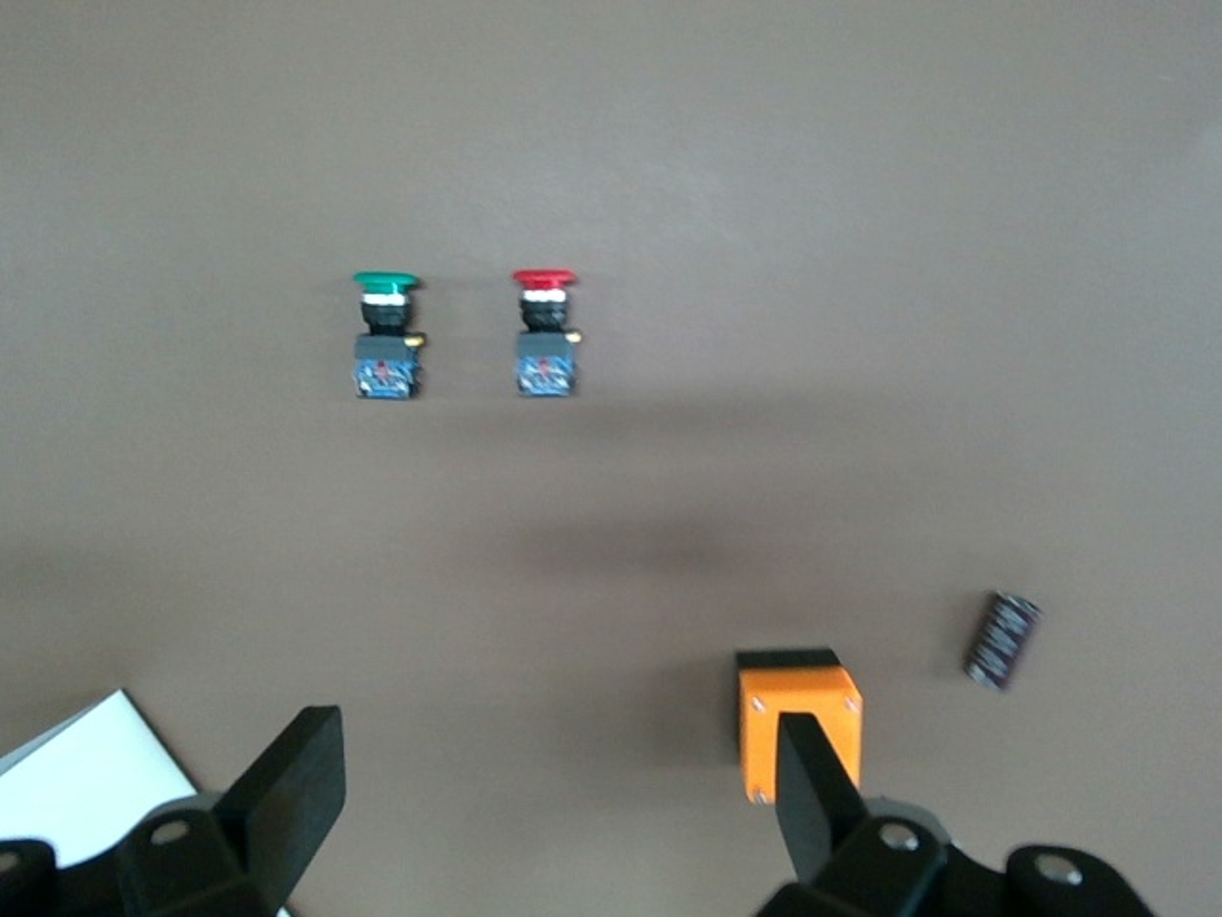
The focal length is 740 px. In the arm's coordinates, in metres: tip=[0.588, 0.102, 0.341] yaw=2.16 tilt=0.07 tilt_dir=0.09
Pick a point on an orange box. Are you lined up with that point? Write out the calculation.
Orange box: pixel (783, 679)
Spot straight below the gripper: (612, 458)
Gap right in the picture ~ 0.115 m
Gap up in the picture ~ -0.145 m
Picture right, in the arm's axes = (cos(yaw), sin(yaw)) = (cos(2.16), sin(2.16)) = (-0.556, 0.831)
Picture up, in the arm's axes = (-sin(yaw), cos(yaw)) = (-0.831, -0.556)
Move = gap right * picture right + gap up * picture up = 0.115 * (-0.556, 0.831) + (-0.145) * (-0.831, -0.556) = (0.057, 0.176) m
Goal = tip + move = (0.588, 0.102) + (0.057, 0.176) = (0.645, 0.278) m
Distance to move = sqrt(0.057**2 + 0.176**2) = 0.185 m
Lined up (within 0.02 m)? 0.185 >= 0.02, so no
